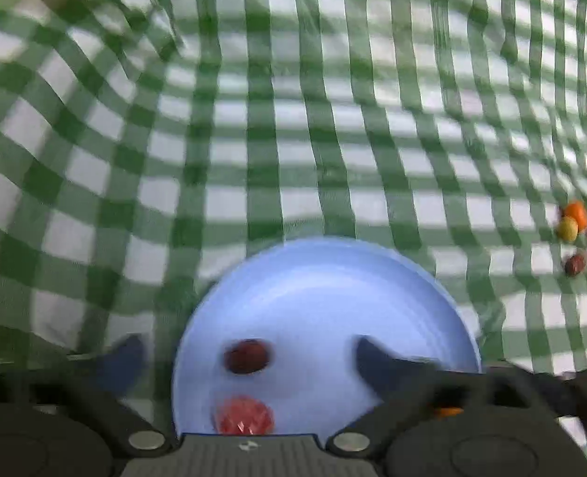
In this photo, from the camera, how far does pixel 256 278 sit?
224mm

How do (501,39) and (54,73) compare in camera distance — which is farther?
(501,39)

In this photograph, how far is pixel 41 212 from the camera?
175 millimetres

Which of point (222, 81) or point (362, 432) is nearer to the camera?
point (362, 432)

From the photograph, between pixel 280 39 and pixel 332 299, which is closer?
pixel 332 299

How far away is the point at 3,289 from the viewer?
0.134 meters

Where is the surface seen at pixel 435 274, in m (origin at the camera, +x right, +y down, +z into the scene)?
(0.115, 0.028, 0.264)

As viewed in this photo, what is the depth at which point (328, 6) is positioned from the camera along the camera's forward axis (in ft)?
1.138

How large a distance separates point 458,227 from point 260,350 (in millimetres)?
212

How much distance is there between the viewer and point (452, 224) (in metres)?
0.295

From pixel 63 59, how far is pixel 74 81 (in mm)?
22

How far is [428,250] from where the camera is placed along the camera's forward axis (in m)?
0.277

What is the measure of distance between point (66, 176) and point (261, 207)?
0.500ft

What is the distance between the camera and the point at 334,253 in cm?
24.0

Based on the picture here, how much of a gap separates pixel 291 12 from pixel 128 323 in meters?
0.364

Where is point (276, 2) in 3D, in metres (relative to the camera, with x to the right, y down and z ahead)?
(-0.011, -0.272, 0.336)

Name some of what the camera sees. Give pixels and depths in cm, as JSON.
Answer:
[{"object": "cloth", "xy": [262, 128], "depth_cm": 32.7}, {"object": "dark red fruit", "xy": [247, 356], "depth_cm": 19.1}]

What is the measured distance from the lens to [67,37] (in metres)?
0.206
